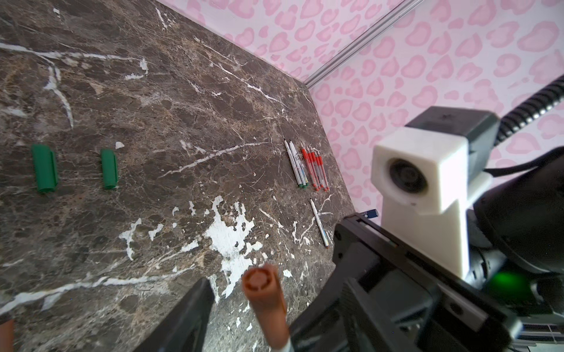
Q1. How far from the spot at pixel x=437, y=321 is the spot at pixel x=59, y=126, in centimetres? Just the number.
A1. 36.7

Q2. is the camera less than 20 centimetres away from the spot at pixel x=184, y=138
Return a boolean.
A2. False

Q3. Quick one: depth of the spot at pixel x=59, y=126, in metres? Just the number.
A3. 0.211

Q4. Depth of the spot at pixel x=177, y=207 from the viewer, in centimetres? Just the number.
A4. 27.4

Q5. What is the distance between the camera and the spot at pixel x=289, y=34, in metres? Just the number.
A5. 0.622

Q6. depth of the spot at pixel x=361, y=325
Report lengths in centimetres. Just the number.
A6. 7.3

